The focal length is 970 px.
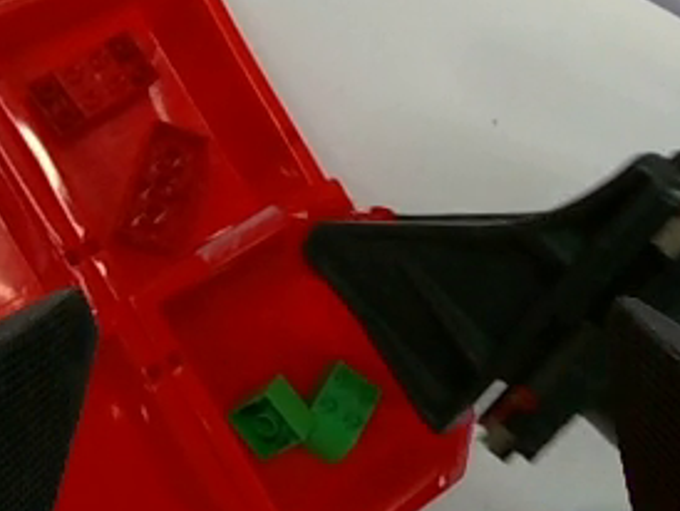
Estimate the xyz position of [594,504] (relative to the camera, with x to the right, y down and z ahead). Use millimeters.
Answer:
(157, 153, 600)

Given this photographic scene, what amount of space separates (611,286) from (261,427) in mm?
282

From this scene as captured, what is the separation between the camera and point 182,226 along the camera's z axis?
0.526 metres

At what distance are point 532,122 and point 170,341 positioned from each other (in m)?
0.307

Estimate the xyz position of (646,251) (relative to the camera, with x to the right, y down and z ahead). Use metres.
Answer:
(0.082, -0.001, 0.256)

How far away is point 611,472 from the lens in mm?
609

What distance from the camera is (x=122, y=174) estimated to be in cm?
52.4

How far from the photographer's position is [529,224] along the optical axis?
0.271 m

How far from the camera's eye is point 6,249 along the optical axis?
497 mm

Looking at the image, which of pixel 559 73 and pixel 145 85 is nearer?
pixel 145 85

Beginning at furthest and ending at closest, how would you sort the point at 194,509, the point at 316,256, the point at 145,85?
the point at 145,85, the point at 194,509, the point at 316,256

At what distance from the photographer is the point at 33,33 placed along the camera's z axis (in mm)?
509

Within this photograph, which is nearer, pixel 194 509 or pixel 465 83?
pixel 194 509

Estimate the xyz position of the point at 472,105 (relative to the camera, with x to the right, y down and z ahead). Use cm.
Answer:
(8.6, -9.7, 61.8)

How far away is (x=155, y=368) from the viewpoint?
434 mm

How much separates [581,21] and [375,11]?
0.516ft

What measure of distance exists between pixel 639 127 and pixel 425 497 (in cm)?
30.6

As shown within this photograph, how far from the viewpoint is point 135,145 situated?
529 mm

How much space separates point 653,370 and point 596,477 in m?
0.511

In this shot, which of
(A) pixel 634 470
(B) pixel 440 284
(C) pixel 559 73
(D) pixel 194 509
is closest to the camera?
(A) pixel 634 470

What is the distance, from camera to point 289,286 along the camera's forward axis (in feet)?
1.791

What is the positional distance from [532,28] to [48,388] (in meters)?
0.565

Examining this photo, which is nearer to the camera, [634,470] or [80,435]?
[634,470]
